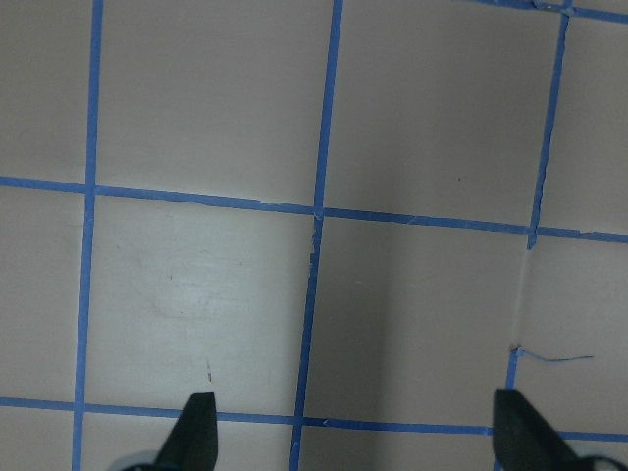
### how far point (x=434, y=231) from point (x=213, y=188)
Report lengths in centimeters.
24.4 cm.

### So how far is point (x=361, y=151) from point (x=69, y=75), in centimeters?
30.8 cm.

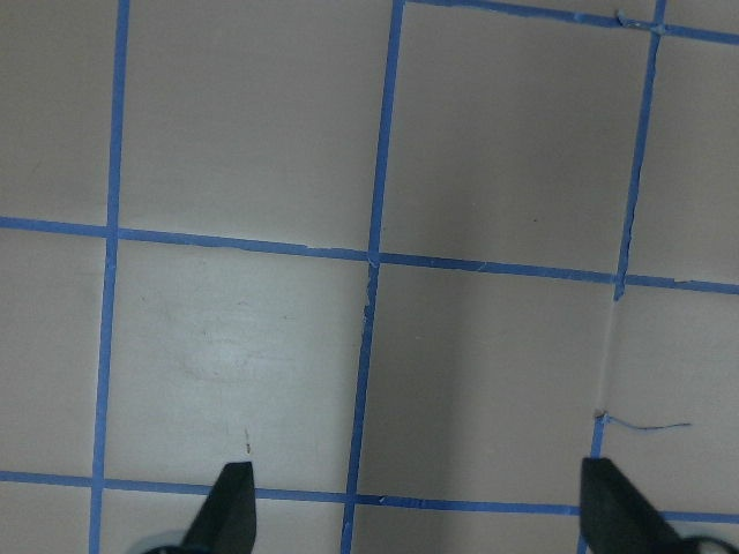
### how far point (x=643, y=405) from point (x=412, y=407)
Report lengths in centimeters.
23.4 cm.

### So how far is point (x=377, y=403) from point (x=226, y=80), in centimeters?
32.9 cm.

